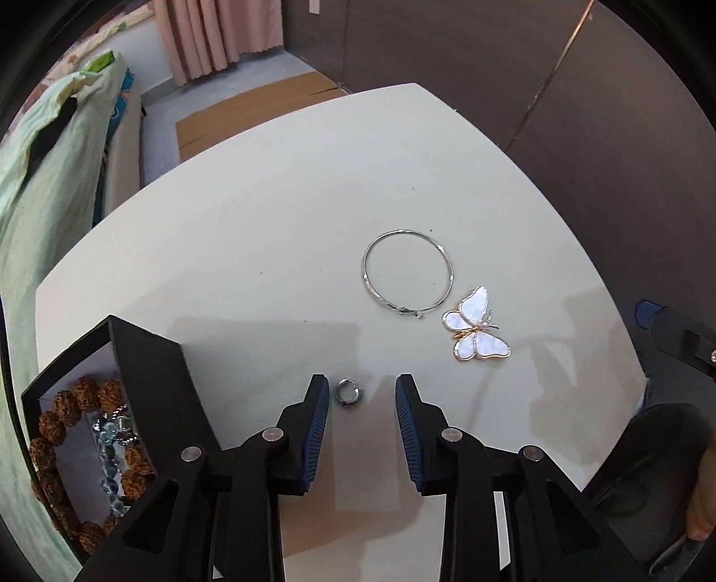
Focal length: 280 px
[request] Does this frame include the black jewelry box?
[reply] yep
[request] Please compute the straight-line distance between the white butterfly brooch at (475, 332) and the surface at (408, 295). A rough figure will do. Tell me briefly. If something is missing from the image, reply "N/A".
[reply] Roughly 42 mm.
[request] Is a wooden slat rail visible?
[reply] nope
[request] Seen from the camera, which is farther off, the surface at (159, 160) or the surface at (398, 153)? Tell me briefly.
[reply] The surface at (159, 160) is more distant.
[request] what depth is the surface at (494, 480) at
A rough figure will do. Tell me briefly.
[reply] I'd estimate 61 mm.
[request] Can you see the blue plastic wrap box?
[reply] nope
